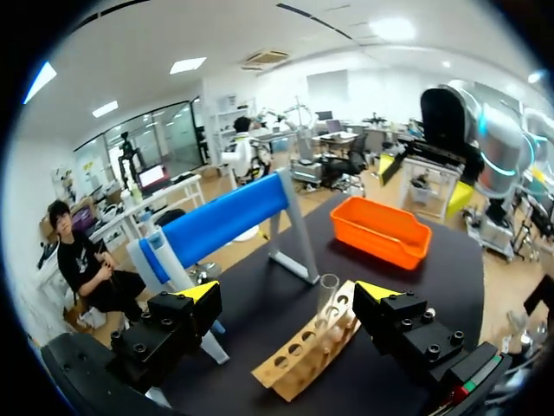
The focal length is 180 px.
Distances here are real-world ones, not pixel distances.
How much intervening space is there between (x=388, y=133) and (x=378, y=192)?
1.900m

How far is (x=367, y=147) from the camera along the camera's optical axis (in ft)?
11.719

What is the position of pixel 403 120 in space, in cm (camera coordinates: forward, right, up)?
(352.9, 304.5, 248.0)

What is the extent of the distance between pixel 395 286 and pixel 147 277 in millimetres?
501

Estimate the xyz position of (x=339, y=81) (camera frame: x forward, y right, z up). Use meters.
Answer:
(4.237, 1.626, 4.055)

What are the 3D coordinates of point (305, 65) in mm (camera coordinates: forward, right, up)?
(3488, 523, 3876)

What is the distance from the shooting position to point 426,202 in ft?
6.236

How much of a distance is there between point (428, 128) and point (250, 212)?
1.000 ft

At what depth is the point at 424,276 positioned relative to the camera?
0.370m

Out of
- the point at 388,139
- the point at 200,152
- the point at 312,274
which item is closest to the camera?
the point at 312,274

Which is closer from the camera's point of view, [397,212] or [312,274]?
[312,274]

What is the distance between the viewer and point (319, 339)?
0.237 metres

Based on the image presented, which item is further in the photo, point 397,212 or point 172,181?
point 172,181

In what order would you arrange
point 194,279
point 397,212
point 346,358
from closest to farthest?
point 346,358 < point 397,212 < point 194,279

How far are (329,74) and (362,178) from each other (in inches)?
160.10

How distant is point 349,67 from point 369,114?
5.024ft

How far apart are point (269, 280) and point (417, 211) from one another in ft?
7.260

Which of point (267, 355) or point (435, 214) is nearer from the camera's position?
point (267, 355)

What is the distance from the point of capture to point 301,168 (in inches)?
109.88

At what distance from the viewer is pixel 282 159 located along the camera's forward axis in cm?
421.3

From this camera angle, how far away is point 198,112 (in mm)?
4448

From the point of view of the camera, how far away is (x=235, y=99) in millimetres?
3803

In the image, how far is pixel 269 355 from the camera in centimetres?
28.5
